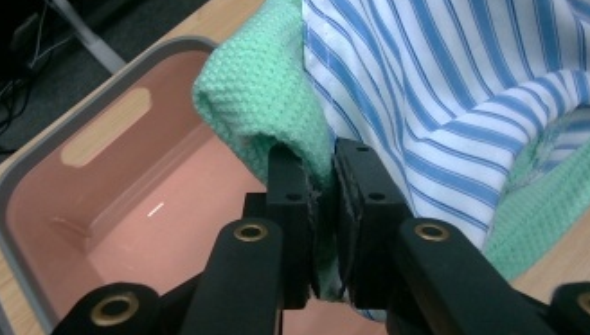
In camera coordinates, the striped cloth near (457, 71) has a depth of 0.122 m.
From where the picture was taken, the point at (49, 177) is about 0.286 m away.
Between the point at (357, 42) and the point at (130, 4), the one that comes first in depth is the point at (357, 42).
